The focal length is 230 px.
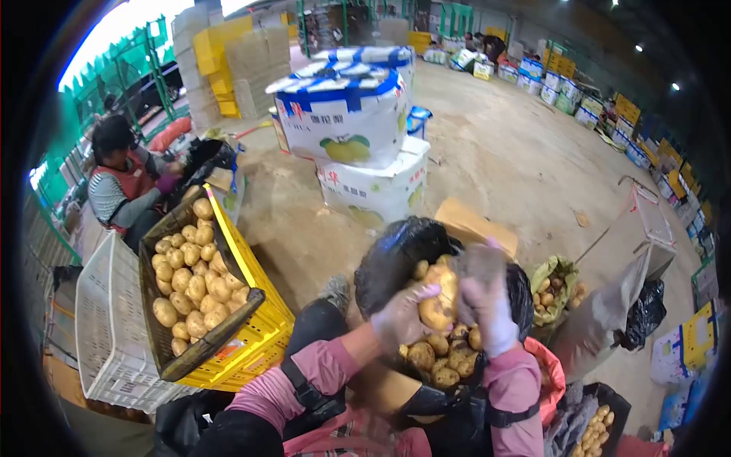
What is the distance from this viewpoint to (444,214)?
69.5 cm

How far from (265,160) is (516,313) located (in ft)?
5.626

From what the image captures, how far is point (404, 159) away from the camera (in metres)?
0.873

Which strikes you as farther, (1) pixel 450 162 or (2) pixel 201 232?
(1) pixel 450 162

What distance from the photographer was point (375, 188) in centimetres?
86.9

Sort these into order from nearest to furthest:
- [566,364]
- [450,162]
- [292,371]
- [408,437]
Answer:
[292,371] < [408,437] < [566,364] < [450,162]

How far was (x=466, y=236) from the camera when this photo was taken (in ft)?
2.188

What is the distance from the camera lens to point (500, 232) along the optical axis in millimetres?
678

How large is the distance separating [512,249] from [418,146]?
1.878ft

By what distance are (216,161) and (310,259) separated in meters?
0.687

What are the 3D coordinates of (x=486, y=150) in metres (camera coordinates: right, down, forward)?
(0.887, -0.773, 1.614)

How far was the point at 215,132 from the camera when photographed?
5.700 feet

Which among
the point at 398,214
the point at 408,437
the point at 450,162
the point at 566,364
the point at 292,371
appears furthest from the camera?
the point at 450,162

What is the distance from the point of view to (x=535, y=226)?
3.841ft

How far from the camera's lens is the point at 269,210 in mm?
1206

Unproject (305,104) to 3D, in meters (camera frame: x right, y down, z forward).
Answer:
(-0.221, -0.443, 0.610)

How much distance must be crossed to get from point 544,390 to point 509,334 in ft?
1.851

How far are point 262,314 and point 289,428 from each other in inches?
11.22

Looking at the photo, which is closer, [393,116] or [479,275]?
[479,275]

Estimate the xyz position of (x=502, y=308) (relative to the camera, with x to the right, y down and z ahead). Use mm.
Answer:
(182, 89, 294)

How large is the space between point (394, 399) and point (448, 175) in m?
1.280

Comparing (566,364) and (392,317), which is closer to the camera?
(392,317)

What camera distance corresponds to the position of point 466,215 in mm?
713
